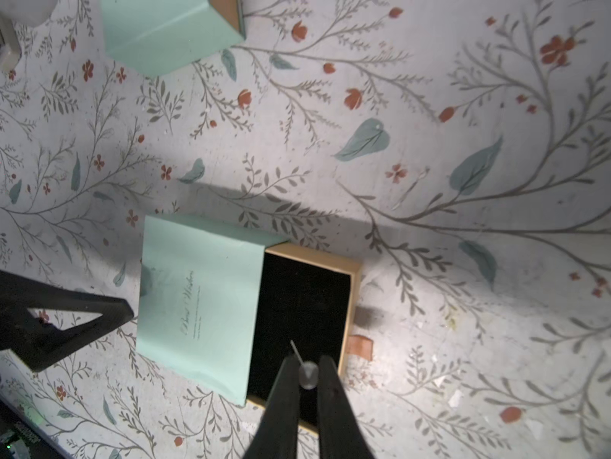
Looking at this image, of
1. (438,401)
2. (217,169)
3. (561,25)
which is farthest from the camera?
(217,169)

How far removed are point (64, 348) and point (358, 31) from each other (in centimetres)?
25.2

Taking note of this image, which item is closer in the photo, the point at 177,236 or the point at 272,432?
the point at 272,432

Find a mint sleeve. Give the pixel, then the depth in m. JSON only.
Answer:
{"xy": [198, 294], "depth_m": 0.158}

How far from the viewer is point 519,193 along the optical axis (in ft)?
0.415

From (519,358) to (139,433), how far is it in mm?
309

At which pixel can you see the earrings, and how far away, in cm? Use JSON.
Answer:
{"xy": [308, 373], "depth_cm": 8.4}

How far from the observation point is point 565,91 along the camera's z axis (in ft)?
0.384

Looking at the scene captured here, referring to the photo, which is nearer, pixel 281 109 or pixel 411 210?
pixel 411 210

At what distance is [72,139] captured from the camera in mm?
252

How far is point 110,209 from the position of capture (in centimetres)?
23.9

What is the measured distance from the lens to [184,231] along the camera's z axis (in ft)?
0.525

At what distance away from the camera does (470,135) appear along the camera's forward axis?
0.132 metres

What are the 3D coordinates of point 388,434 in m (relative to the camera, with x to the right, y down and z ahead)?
(0.052, 0.118, 0.160)

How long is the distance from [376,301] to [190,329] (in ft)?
0.379

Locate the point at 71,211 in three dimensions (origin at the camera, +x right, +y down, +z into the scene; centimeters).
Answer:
(-23.3, -1.7, 26.1)

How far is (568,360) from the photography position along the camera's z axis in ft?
0.407

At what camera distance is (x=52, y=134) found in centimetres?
26.4

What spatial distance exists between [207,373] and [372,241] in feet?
0.411
